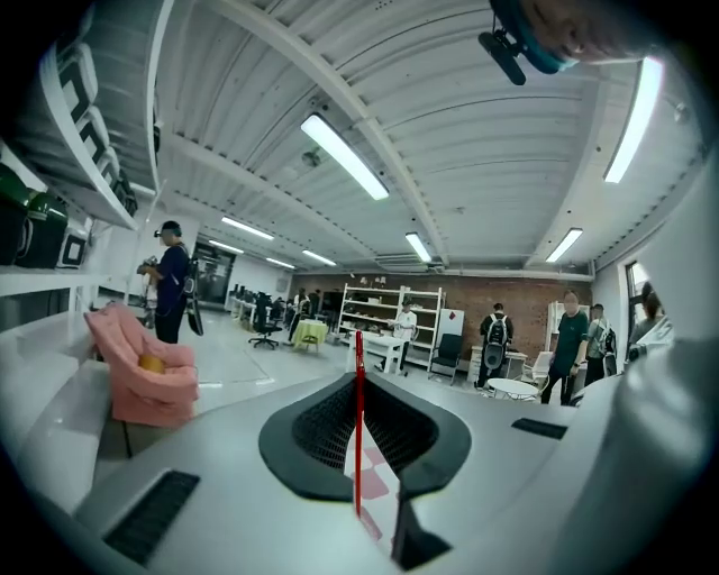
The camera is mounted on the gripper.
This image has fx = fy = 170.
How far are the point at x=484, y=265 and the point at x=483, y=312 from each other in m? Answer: 1.19 metres
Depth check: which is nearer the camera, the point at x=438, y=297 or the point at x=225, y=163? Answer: The point at x=225, y=163
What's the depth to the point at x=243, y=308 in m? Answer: 4.73 metres
